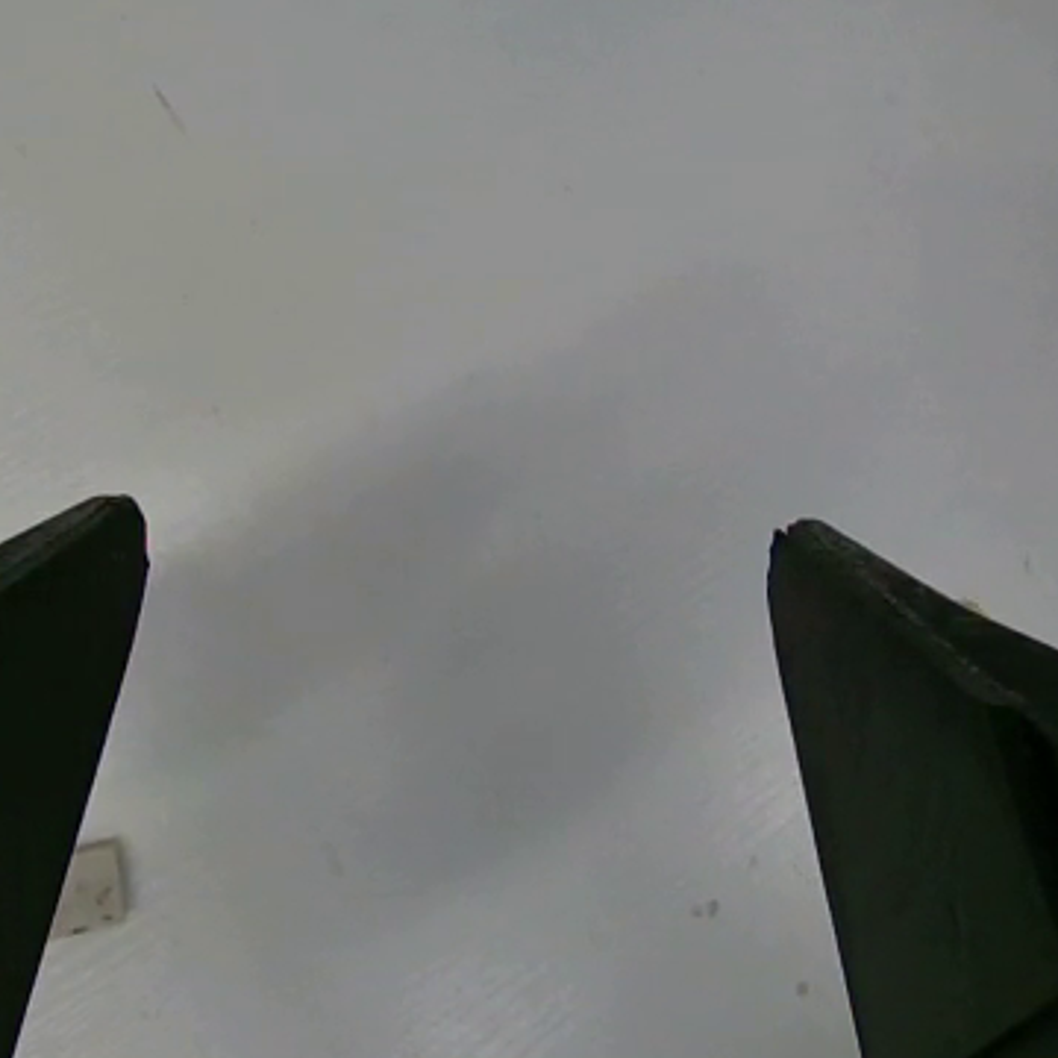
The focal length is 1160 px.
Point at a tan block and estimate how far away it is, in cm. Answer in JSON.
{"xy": [92, 883], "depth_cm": 30.5}
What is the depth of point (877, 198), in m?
0.412
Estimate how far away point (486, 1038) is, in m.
0.328
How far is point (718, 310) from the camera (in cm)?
38.8
